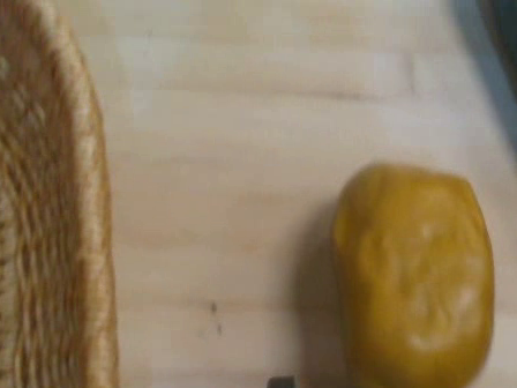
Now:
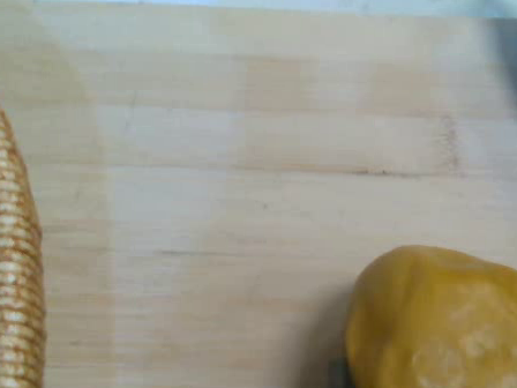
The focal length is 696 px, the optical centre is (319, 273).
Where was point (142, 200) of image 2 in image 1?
[160, 116]
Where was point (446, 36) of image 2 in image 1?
out of view
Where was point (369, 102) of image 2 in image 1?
[344, 38]
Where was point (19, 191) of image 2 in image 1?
[88, 92]
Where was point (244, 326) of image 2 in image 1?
[245, 216]
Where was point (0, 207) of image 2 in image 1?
[77, 103]
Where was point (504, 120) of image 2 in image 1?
[454, 56]
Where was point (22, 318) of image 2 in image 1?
[98, 183]
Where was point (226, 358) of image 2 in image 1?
[232, 241]
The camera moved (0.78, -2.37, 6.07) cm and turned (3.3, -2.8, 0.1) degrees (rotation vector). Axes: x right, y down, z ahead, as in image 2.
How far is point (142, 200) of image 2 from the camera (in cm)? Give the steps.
In image 1: (160, 116)
Lens distortion: small
Corrected for the turn = (160, 116) rotated by (-3.3, 2.8, -0.1) degrees = (197, 159)
Disparity in x = 197 − 142 = 55 px
Pixels from centre = 197 − 319 = -122 px
Depth = (focal length × move right − pixels from centre × move ahead) ÷ disparity = (696 × 0.78 − (-122) × 6.07) ÷ 55 = (542.88 − (-740.54)) ÷ 55 = 1283.42 ÷ 55 = 23.3 cm
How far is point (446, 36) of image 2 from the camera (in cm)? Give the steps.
In image 1: out of view, so can't triangulate
Depth ≈ 26.7 cm
